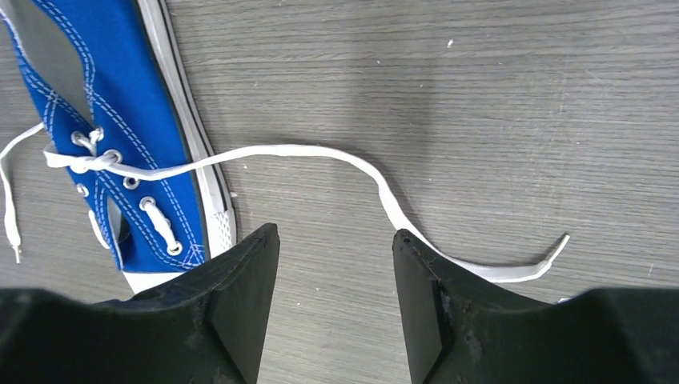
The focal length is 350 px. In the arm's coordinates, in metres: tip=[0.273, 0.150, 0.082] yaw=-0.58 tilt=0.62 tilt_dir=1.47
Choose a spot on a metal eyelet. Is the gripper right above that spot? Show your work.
Metal eyelet: at (130, 183)
Spot straight below the gripper: (372, 184)
Error right in the picture ≈ -0.142 m
Error up in the picture ≈ -0.001 m
Picture right, in the arm's axes = (cos(yaw), sin(yaw)) = (cos(-0.58), sin(-0.58)) = (0.836, -0.548)
Picture up, in the arm's axes = (-sin(yaw), cos(yaw)) = (0.548, 0.836)
Move = error right * picture right + error up * picture up = -0.142 * (0.836, -0.548) + (-0.001) * (0.548, 0.836) = (-0.119, 0.077) m
Target = tip + move = (0.273, 0.150) + (-0.119, 0.077) = (0.154, 0.227) m
Distance to move = sqrt((-0.119)^2 + 0.077^2) = 0.142 m
Lined up (within 0.02 m)? 0.142 >= 0.02, so no
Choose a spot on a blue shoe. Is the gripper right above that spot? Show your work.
Blue shoe: at (102, 70)
Spot straight below the gripper: (372, 184)
Error right in the picture ≈ -0.150 m
Error up in the picture ≈ 0.066 m
Picture right, in the arm's axes = (cos(yaw), sin(yaw)) = (cos(-0.58), sin(-0.58)) = (0.836, -0.548)
Picture up, in the arm's axes = (-sin(yaw), cos(yaw)) = (0.548, 0.836)
Move = error right * picture right + error up * picture up = -0.150 * (0.836, -0.548) + 0.066 * (0.548, 0.836) = (-0.089, 0.137) m
Target = tip + move = (0.273, 0.150) + (-0.089, 0.137) = (0.184, 0.287) m
Distance to move = sqrt((-0.089)^2 + 0.137^2) = 0.163 m
Lined up (within 0.02 m)? 0.163 >= 0.02, so no
